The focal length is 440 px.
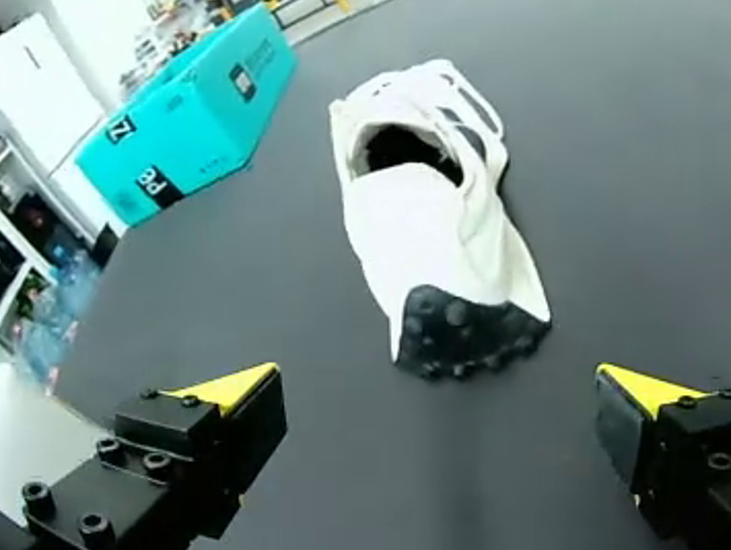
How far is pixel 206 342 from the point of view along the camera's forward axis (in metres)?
0.362

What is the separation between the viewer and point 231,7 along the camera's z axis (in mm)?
2457

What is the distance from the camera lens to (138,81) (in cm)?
308.4

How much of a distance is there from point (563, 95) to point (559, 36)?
0.482 feet

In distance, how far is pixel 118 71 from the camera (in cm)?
292.9

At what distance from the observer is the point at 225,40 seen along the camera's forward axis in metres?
0.580

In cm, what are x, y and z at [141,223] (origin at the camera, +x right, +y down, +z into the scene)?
(-37.8, -7.1, 65.6)

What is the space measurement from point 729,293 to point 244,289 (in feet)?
1.204

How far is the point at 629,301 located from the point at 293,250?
0.276m

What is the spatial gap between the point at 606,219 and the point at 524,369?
0.112 meters

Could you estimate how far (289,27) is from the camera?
9.894ft

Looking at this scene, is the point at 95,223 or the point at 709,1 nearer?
the point at 709,1

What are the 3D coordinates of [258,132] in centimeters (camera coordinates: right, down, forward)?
(-16.7, -20.7, 62.0)

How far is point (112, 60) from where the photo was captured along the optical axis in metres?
2.858

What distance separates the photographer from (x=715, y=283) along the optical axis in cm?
17.7

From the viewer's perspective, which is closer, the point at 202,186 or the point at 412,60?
the point at 412,60

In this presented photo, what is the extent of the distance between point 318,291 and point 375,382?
0.101 metres

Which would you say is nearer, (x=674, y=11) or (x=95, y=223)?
(x=674, y=11)

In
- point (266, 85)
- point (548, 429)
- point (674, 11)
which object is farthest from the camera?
point (266, 85)

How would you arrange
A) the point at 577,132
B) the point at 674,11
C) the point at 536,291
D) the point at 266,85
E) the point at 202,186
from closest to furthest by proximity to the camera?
the point at 536,291 → the point at 577,132 → the point at 674,11 → the point at 202,186 → the point at 266,85

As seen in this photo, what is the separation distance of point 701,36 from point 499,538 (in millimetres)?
475

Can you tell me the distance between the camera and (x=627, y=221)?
9.11 inches

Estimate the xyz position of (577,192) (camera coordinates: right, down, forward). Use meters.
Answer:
(0.143, -0.054, 0.266)
